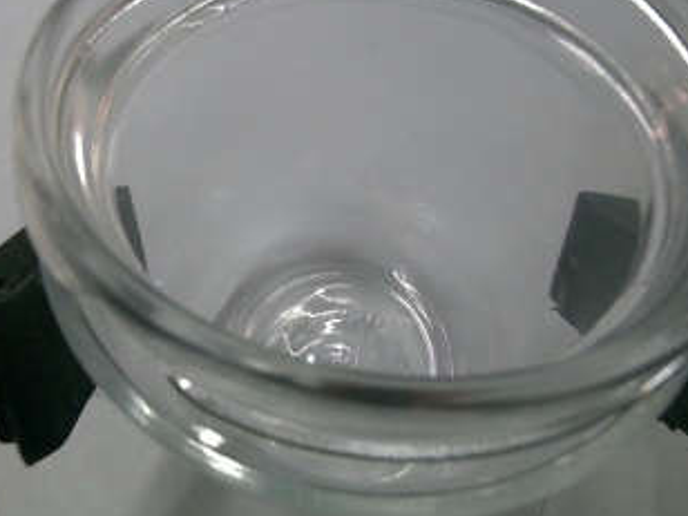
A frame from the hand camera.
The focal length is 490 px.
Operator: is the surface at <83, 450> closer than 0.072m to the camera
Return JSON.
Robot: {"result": false}
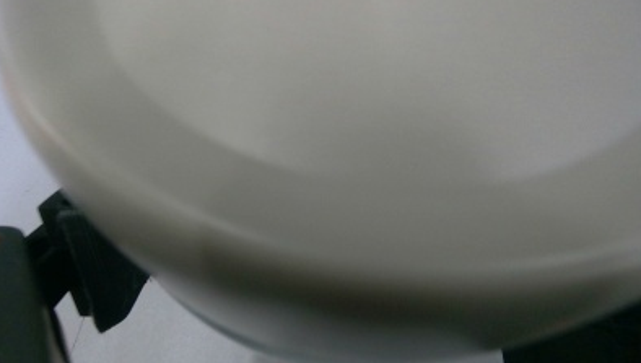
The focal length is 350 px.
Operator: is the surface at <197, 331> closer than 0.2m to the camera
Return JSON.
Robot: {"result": true}
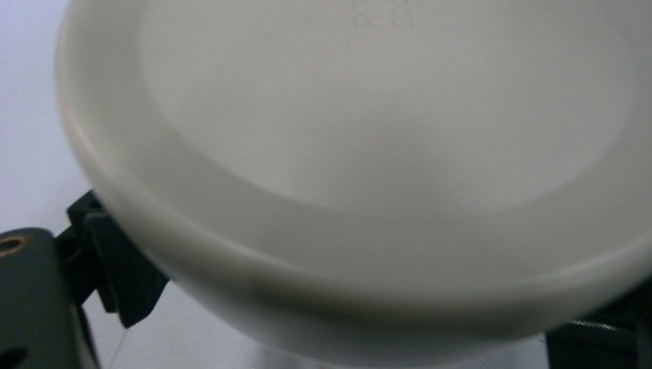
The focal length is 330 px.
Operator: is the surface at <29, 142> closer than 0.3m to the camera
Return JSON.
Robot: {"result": true}
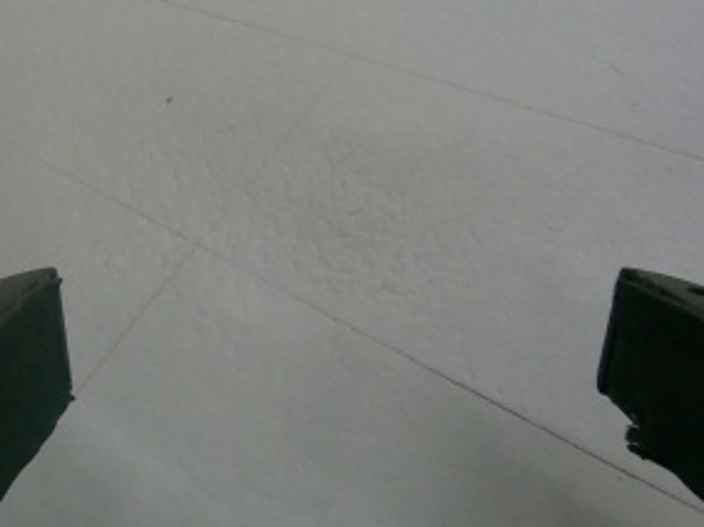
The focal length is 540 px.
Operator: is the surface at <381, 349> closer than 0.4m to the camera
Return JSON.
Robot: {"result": true}
